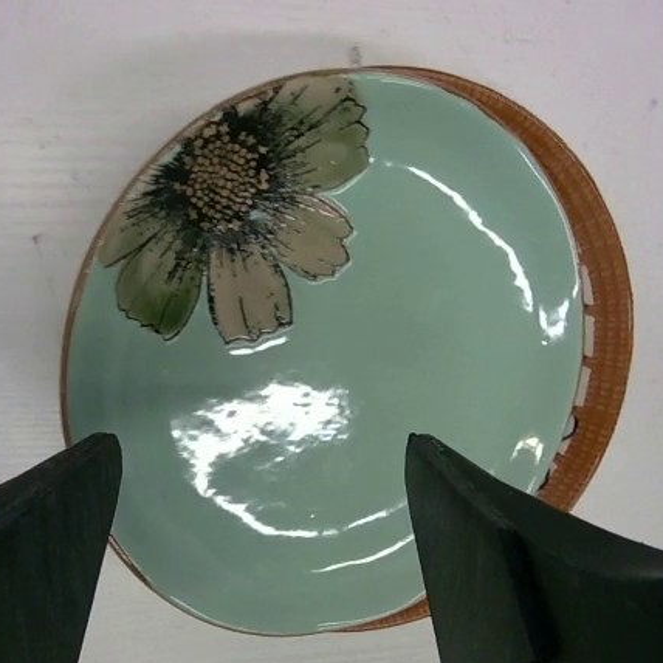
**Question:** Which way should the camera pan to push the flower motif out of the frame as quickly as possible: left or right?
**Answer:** right

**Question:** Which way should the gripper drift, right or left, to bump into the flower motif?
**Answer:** left

